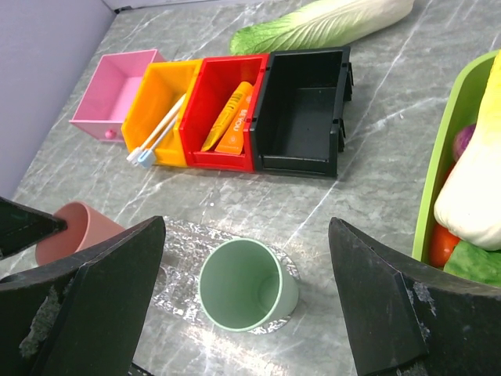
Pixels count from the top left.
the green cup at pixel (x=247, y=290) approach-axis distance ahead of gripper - 6.6 cm
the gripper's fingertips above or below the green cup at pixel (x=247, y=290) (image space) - above
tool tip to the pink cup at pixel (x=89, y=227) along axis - 10.8 cm
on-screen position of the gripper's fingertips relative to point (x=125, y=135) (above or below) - below
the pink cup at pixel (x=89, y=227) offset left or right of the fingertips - left by 18.9 cm
